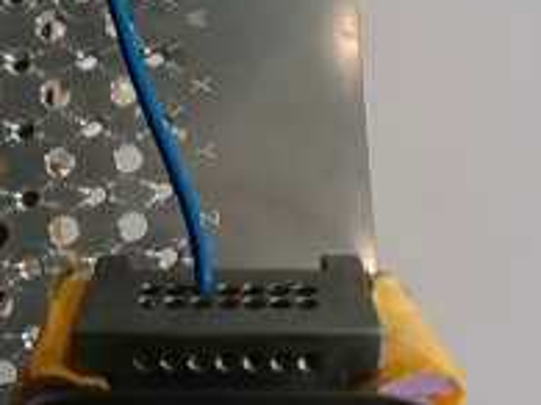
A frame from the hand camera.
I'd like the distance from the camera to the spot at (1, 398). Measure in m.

The depth is 0.236m.

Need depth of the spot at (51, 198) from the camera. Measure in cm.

24.0cm.

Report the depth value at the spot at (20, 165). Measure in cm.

Approximately 23.9cm.

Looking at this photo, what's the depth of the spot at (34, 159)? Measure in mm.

I'd estimate 240mm.

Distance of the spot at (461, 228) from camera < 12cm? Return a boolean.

False

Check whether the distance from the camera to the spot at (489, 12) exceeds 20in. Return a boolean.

False

